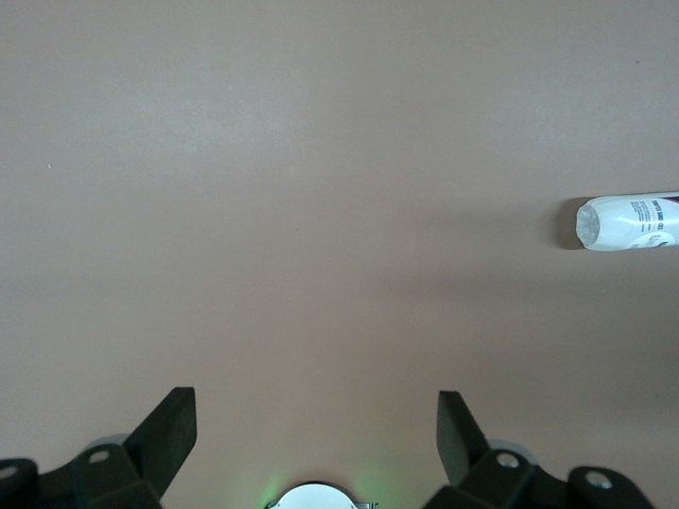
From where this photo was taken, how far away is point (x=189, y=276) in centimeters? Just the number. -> 62.2
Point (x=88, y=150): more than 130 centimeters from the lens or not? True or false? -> false
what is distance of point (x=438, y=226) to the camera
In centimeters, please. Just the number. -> 60.1
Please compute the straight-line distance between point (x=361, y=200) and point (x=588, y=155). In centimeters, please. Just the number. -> 32.7
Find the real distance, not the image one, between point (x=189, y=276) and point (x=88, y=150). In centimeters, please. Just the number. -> 22.7
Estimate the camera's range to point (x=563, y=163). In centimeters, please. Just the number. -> 57.9
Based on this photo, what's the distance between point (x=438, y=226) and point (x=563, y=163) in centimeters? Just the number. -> 19.6
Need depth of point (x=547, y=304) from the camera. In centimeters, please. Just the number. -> 62.7
